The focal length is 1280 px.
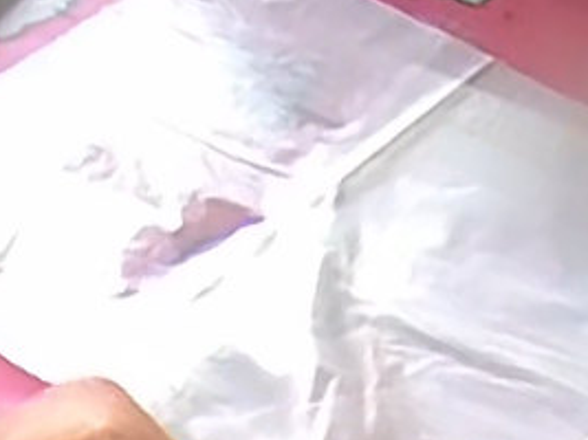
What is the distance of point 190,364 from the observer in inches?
21.71

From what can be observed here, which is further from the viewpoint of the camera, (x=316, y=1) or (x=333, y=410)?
(x=316, y=1)

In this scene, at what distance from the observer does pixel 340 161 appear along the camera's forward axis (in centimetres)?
66.2

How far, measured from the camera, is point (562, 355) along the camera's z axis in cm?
57.2

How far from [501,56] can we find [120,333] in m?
0.283

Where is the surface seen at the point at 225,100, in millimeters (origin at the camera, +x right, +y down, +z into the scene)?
(-37, -65, 700)

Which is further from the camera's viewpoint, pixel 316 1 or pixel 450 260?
pixel 316 1

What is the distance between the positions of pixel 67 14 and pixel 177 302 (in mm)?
243

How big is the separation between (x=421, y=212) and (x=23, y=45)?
261mm

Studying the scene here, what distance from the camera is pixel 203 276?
0.605m

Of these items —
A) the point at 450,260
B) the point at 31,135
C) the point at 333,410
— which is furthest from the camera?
the point at 31,135

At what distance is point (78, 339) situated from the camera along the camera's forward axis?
58.1 centimetres

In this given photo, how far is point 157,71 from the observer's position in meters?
0.718

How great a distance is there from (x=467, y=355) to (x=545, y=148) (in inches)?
5.43

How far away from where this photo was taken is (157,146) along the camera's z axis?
66.2 centimetres

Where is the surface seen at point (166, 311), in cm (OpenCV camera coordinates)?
(-5.8, 4.2, 59.2)

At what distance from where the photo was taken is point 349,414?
0.538m

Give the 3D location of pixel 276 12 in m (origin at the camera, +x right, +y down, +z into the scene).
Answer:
(-0.010, -0.122, 0.757)

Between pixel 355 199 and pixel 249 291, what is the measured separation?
8.3cm

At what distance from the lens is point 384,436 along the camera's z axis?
21.01 inches

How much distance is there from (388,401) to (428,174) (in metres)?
0.139

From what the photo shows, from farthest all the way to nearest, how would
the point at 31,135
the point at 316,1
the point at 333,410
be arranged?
1. the point at 316,1
2. the point at 31,135
3. the point at 333,410

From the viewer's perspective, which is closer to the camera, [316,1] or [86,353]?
[86,353]
